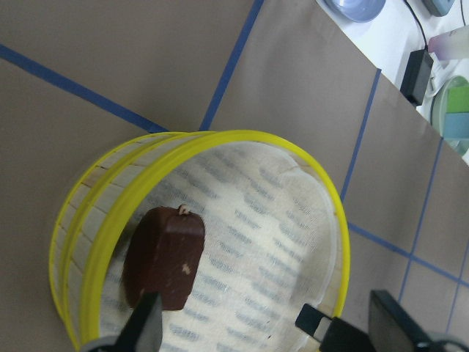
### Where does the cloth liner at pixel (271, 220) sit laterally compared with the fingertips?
Measured sideways from the fingers, the position of the cloth liner at pixel (271, 220) is 1.7 cm to the right.

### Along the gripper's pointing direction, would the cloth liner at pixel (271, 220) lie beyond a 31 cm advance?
no

